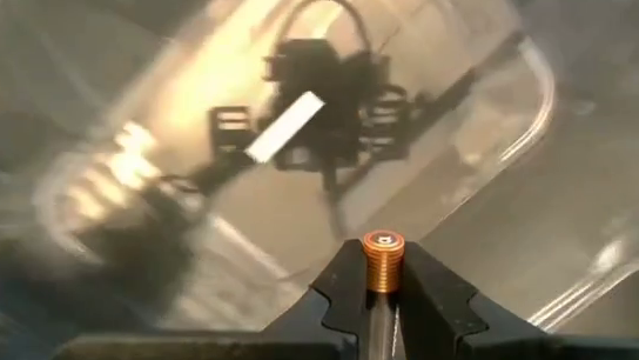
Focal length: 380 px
<question>Depth to the battery at x=383, y=261, please.</question>
<answer>It's about 0.088 meters away.</answer>
<question>Figure out whether point x=539, y=27 or point x=527, y=282 is nearer the camera.</question>
<answer>Point x=539, y=27 is nearer.</answer>
<question>checking depth order, point x=550, y=73 or point x=614, y=273 nearer the camera?</question>
<answer>Point x=550, y=73 is closer.</answer>
<question>Guess how far point x=511, y=4 is from the lens.</question>
<answer>0.169 meters.</answer>
<question>Say the depth of point x=348, y=22.</question>
<answer>Roughly 0.166 meters.</answer>
<question>i need the depth for point x=31, y=232</question>
<answer>0.184 meters from the camera.</answer>
<question>Calculate the distance from the battery at x=383, y=261 to point x=31, y=232.</question>
<answer>My estimate is 0.181 meters.</answer>
